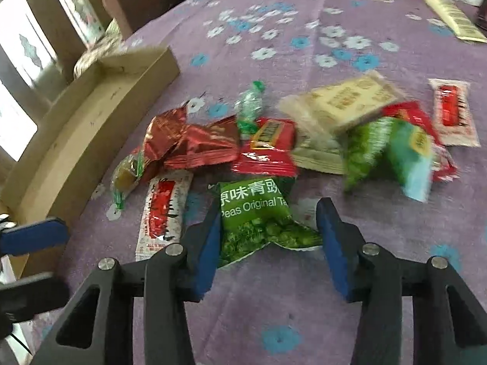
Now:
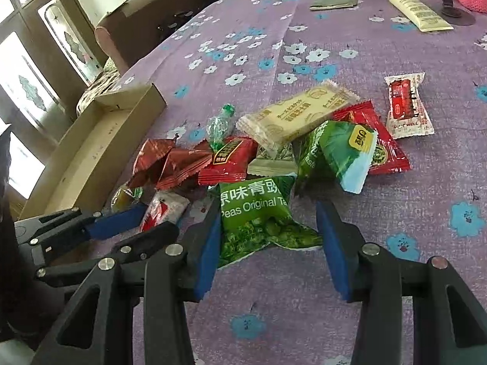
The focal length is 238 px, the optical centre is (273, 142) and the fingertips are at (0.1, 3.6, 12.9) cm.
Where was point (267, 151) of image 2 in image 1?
[315, 140]
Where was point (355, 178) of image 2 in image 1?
[418, 183]
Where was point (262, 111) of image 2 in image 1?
[309, 93]
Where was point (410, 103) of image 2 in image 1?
[457, 111]
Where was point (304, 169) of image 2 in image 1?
[361, 167]
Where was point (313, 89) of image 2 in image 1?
[358, 78]
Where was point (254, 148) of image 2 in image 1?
[294, 134]
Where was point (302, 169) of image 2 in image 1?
[357, 166]
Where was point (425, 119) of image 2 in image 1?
[472, 130]
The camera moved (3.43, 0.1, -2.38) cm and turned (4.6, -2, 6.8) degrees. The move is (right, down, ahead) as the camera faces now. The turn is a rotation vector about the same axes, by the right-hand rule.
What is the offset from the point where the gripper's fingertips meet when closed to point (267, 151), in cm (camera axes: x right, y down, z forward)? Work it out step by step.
Same point in image 1: (315, 140)
Lens distortion: small
Corrected for the turn = (315, 140) rotated by (-4.6, 2, -6.8) degrees = (324, 154)
Shift in x = 324 − 267 = 57 px
Pixels from centre = 324 − 273 = 51 px
Depth = (focal length × move right − pixels from centre × move ahead) ÷ shift = (238 × 3.43 − 51 × (-2.38)) ÷ 57 = (816.34 − (-121.38)) ÷ 57 = 937.72 ÷ 57 = 16.5 cm
Right of the camera = (x − centre x) × depth ÷ focal length = (267 − 273) × 16.5 ÷ 238 = -0.4 cm
Down from the camera = (y − centre y) × depth ÷ focal length = (151 − 142) × 16.5 ÷ 238 = 0.6 cm
From the fingertips = (right, down, depth) − fingertips = (-0.4, 0.6, 16.5) − (0.1, 3.6, 12.9) = (-0.5, -3.0, 3.6) cm
Is that point where the fingertips would close? no
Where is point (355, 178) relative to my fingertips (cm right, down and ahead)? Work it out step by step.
Same point in image 1: (418, 183)
Lens distortion: too large to triangulate
Estimated depth ≈ 11.9 cm
Right of the camera ≈ 4.3 cm
Down from the camera ≈ 1.9 cm
From the fingertips = (right, down, depth) − fingertips = (4.3, 1.9, 11.9) − (0.1, 3.6, 12.9) = (4.2, -1.7, -1.0) cm
Is that point where the fingertips would close? no
